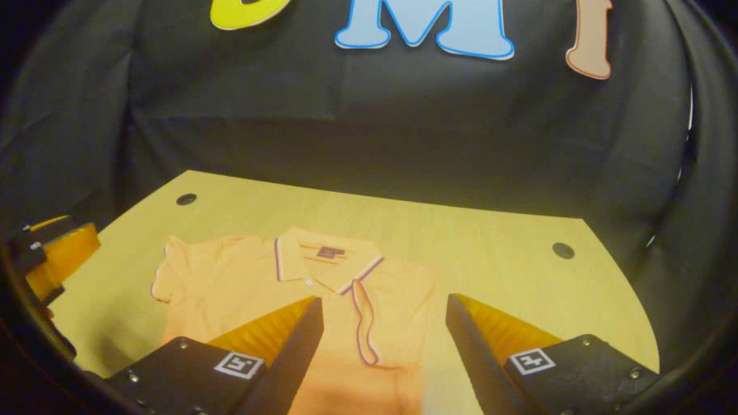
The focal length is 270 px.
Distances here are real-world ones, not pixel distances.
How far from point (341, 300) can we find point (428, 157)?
1.179 ft

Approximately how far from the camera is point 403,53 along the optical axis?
1.354 feet

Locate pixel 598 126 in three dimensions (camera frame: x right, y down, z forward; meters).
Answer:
(0.522, -0.199, 0.385)

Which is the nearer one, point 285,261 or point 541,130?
point 285,261

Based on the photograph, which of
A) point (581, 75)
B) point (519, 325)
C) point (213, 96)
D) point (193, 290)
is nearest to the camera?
point (519, 325)

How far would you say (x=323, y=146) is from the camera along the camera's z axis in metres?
0.55

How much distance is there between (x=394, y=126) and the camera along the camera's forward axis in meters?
0.49

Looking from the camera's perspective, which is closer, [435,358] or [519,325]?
[519,325]

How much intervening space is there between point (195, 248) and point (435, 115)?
0.53 meters

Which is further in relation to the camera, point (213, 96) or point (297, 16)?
point (213, 96)

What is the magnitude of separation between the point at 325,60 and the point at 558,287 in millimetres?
655

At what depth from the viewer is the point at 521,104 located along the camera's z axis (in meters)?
0.42

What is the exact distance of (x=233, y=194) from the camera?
545mm

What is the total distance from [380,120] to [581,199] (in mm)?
546

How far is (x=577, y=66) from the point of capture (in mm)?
329

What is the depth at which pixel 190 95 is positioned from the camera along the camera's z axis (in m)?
0.53

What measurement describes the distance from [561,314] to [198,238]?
0.63m

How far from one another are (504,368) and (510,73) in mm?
535

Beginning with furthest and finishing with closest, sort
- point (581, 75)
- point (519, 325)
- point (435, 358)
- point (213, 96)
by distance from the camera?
point (213, 96) → point (581, 75) → point (435, 358) → point (519, 325)

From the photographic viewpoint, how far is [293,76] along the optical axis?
0.48 metres

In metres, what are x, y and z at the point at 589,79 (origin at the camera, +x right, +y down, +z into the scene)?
(0.478, -0.304, 0.336)

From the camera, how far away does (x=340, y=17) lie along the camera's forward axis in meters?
0.39

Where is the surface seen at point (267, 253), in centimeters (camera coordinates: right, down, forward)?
(-16.2, 8.5, 38.6)
